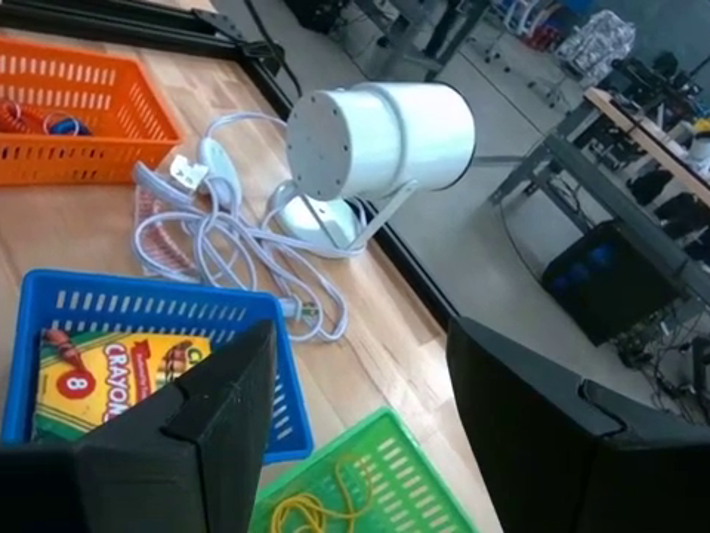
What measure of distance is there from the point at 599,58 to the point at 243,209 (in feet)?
16.603

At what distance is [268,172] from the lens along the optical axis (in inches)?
20.48

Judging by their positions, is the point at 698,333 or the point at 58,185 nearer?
the point at 58,185

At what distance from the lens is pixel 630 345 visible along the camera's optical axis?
2.651 m

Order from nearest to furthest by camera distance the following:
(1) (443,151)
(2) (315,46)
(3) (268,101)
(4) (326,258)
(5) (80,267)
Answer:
(5) (80,267)
(1) (443,151)
(4) (326,258)
(3) (268,101)
(2) (315,46)

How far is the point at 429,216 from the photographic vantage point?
8.256 feet

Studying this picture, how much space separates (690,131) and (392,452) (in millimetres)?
2724

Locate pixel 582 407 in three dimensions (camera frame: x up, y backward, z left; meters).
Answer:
(-0.019, -0.068, -0.031)

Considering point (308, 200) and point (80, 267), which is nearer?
point (80, 267)

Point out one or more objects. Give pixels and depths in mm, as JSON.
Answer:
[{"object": "yellow-green crayon box", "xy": [111, 379], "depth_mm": 255}]

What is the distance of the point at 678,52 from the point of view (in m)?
3.843

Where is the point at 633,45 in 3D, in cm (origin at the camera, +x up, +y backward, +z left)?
(191.9, -428.1, -241.2)

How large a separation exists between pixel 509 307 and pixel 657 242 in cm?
74.4

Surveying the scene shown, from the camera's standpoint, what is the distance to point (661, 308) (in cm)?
230.1

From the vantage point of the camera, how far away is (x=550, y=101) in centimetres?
476.6

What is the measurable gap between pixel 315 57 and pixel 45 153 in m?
2.878

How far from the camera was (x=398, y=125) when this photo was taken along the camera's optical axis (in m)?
0.398

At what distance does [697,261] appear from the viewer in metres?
2.364
